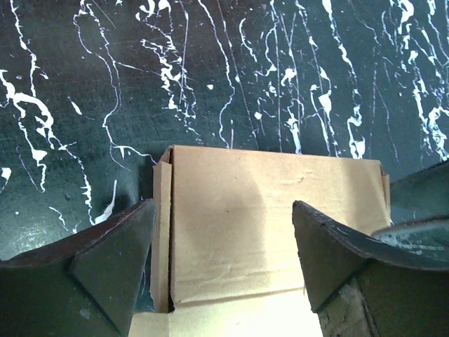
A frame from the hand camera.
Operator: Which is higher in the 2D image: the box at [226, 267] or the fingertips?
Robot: the fingertips
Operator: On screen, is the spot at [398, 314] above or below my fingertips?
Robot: below
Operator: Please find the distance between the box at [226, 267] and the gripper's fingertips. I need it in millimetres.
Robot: 35 millimeters
